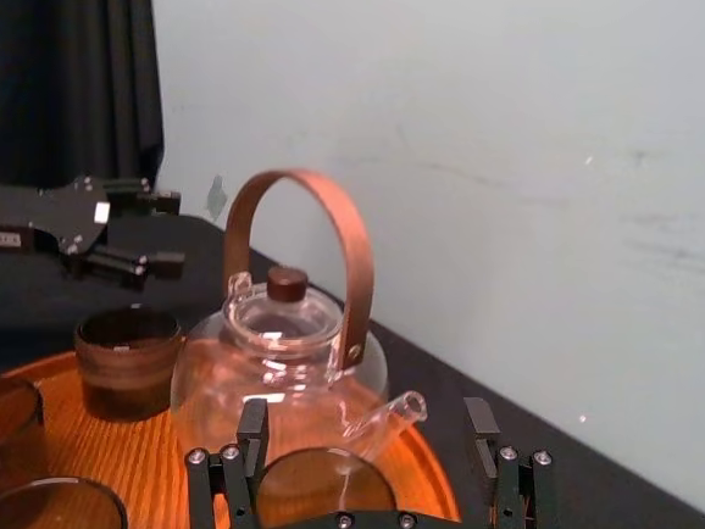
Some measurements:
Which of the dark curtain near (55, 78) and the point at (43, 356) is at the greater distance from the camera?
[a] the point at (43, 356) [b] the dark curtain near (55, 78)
b

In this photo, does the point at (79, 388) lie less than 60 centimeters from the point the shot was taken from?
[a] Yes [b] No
a

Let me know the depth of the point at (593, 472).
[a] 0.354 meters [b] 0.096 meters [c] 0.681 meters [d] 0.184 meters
a

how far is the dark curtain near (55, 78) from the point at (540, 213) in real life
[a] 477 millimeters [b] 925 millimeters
b

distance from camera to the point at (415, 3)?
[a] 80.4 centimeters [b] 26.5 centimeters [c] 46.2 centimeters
c

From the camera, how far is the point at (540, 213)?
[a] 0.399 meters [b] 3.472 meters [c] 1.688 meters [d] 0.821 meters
a

